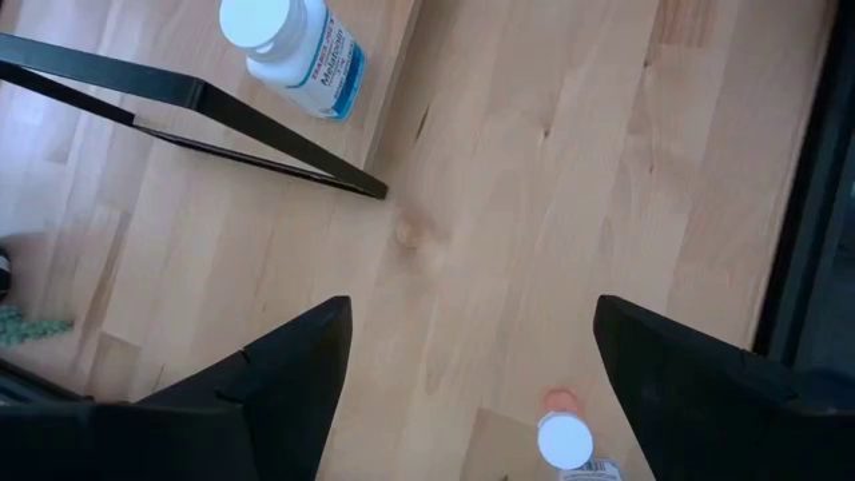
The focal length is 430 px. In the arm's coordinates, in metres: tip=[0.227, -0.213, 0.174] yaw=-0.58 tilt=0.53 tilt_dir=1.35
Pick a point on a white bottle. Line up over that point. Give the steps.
White bottle: at (295, 40)
Going straight down, the gripper lands at: (504, 313)
Error right in the image ≈ -0.094 m
Error up in the image ≈ 0.134 m
Image right, in the arm's axes = (cos(yaw), sin(yaw)) = (cos(-0.58), sin(-0.58)) = (0.836, -0.548)
Image up, in the arm's axes = (-sin(yaw), cos(yaw)) = (0.548, 0.836)
Move = error right × image right + error up × image up = -0.094 × (0.836, -0.548) + 0.134 × (0.548, 0.836) = (-0.005, 0.164) m
Target = tip + move = (0.227, -0.213) + (-0.005, 0.164) = (0.222, -0.049) m
Distance to move = √((-0.005)² + 0.164²) = 0.164 m
Lined up before the move (within 0.02 m)? 0.164 ≥ 0.02, so no
